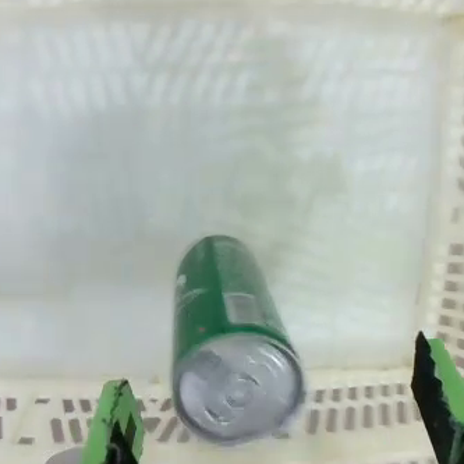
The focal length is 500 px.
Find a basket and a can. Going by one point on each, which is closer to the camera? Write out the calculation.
Basket: pixel (425, 102), depth ≈ 28.5 cm
Can: pixel (238, 385), depth ≈ 18.7 cm
Comparison: 18.7 < 28.5
Closer: can
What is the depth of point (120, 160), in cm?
27.8
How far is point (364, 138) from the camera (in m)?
0.29
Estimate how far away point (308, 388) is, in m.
0.32
